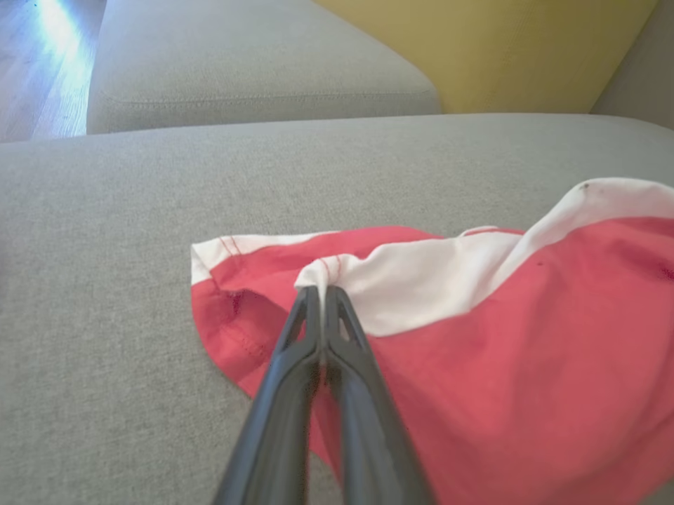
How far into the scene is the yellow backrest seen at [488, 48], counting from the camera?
Approx. 57.1 cm

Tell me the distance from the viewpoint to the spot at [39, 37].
Approx. 158.4 cm

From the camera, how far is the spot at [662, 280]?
Approx. 13.9 cm

